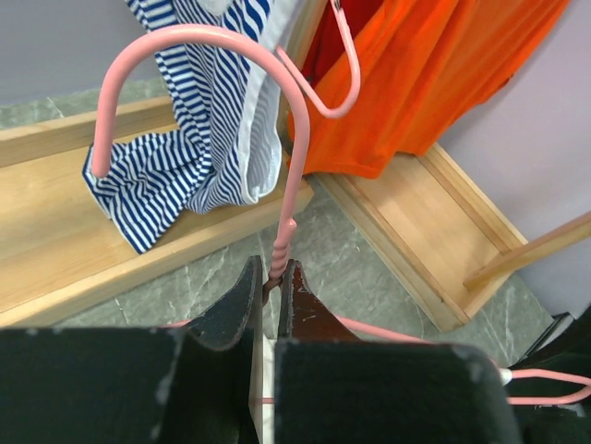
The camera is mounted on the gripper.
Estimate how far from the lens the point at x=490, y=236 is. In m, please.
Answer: 0.655 metres.
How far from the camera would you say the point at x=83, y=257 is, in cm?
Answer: 44.0 centimetres.
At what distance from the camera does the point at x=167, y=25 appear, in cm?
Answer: 36.5 centimetres.
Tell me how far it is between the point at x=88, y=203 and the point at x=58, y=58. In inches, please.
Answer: 8.4 inches.
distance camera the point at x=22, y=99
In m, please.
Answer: 0.519 metres.
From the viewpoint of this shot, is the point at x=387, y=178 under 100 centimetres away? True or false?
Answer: True.
